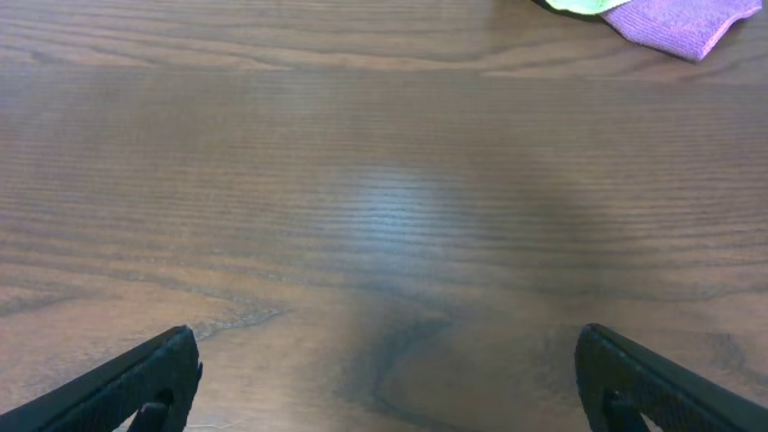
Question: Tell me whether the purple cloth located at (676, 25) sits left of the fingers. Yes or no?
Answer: No.

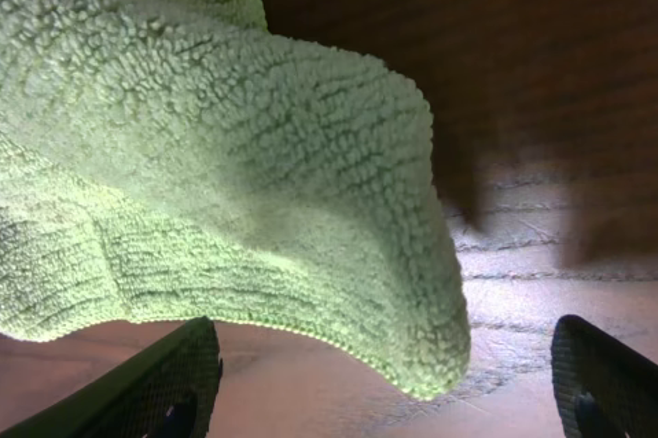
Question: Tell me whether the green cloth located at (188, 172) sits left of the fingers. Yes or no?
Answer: Yes.

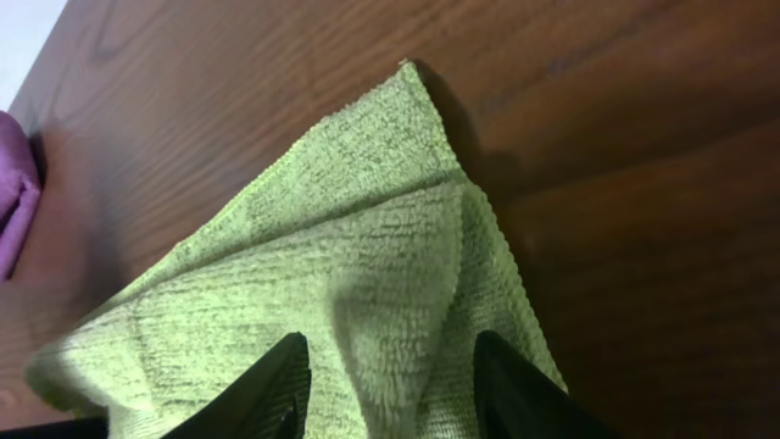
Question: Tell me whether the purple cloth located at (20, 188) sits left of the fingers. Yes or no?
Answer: Yes.

